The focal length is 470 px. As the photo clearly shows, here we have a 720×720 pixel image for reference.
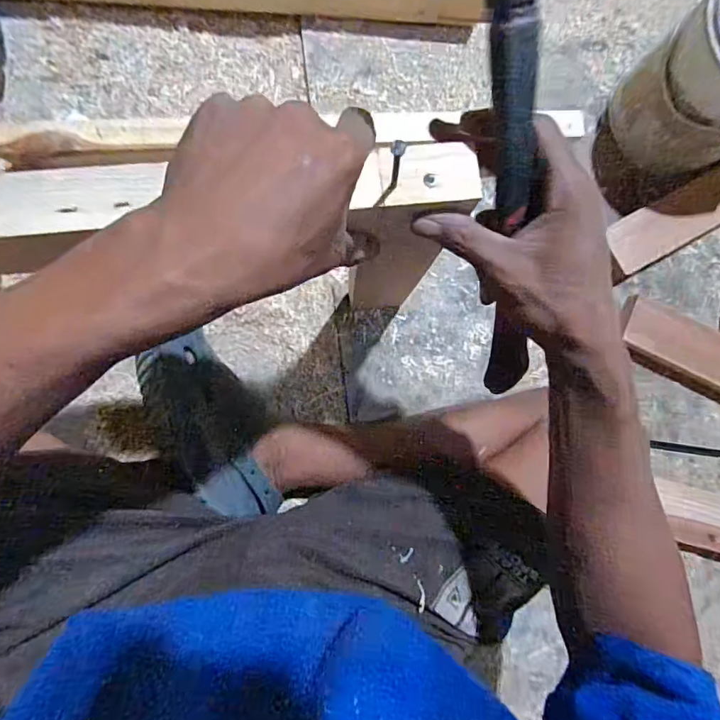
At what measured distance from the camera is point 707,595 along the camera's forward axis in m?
0.624

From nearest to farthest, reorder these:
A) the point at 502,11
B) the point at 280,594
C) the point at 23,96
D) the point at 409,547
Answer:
the point at 502,11
the point at 280,594
the point at 409,547
the point at 23,96

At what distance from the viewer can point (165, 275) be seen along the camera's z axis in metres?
0.196

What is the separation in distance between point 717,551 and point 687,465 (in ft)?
0.355

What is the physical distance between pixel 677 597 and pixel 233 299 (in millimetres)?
338

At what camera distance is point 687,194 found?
0.601 meters

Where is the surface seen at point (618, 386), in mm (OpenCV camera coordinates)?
(154, 15, 280)

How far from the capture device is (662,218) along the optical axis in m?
0.611

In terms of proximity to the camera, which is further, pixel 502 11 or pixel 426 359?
pixel 426 359

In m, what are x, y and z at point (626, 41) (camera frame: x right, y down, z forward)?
(0.385, -0.462, 0.629)

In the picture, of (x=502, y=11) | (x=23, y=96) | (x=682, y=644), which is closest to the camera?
(x=502, y=11)

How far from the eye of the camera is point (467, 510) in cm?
48.1

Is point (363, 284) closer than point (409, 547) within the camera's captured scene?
No

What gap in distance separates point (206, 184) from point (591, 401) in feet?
0.819

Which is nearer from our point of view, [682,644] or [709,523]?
[682,644]

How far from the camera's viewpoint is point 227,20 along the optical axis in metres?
0.588

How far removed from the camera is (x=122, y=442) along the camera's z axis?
0.577 metres

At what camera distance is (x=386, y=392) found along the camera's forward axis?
0.598m

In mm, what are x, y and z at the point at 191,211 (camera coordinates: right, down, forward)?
(-73, -66, 200)

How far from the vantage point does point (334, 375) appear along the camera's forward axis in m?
0.597

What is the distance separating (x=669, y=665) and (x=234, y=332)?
1.651ft

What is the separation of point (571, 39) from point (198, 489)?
761 mm

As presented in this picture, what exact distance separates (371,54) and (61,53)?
0.396 m
